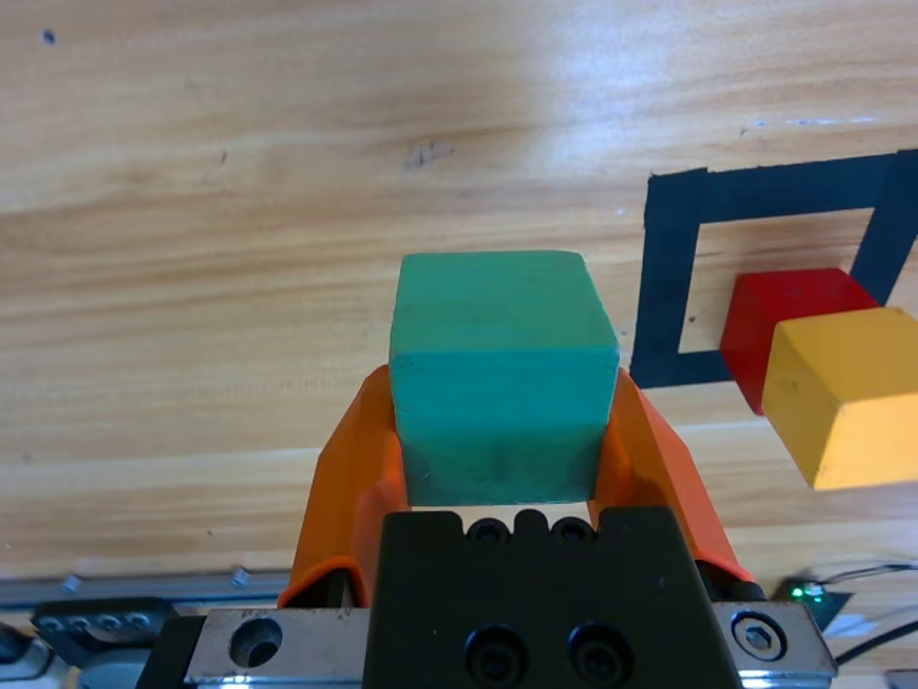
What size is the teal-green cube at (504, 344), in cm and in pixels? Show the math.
Physical size ≈ 5.4 cm
Edge pixels: (504, 251), (504, 504)
Size in pixels = 504 - 251 = 253 px
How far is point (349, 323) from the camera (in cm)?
24.0
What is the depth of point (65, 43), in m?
0.17
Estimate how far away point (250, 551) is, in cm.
35.4
